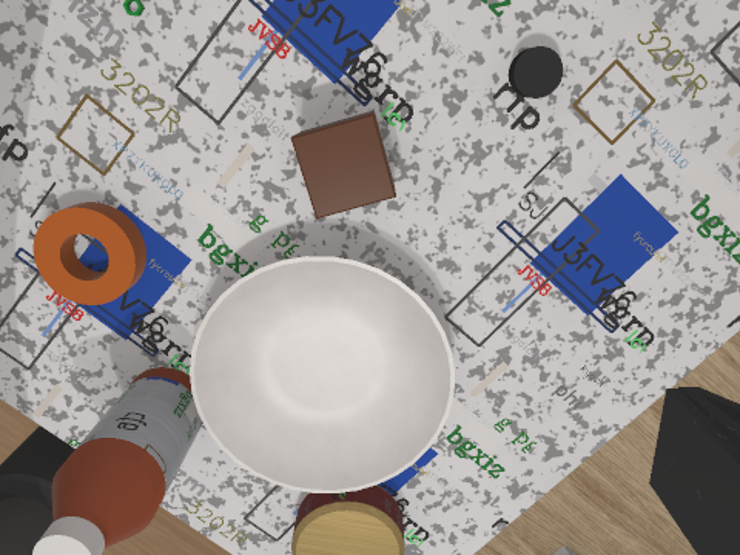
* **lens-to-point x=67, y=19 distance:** 34.8 cm
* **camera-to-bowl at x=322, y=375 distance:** 41.6 cm
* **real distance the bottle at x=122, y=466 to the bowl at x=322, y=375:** 14.5 cm
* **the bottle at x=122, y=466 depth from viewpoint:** 32.0 cm
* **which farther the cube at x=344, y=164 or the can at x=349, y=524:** The can
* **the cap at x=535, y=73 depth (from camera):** 33.9 cm
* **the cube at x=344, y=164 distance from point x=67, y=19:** 19.4 cm
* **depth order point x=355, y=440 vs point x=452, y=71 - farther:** Point x=355, y=440
